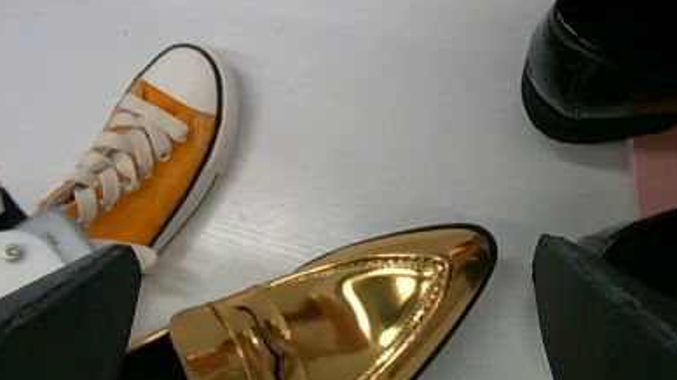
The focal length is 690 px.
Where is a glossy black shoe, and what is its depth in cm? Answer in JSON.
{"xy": [620, 61], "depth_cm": 35.5}
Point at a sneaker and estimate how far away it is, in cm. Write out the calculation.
Location: (163, 149)
Edges: (110, 118), (208, 191)
Apparent size = √((208 − 110)² + (191 − 118)²) = 122 px
Actual size ≈ 8.1 cm
Depth = focal length × actual size ÷ apparent size = 690 × 8.1 ÷ 122 = 45.8 cm
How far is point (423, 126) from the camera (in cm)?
48.3
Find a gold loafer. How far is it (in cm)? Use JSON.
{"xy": [287, 363], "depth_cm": 35.3}
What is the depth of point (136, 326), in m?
0.473
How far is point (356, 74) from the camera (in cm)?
50.2
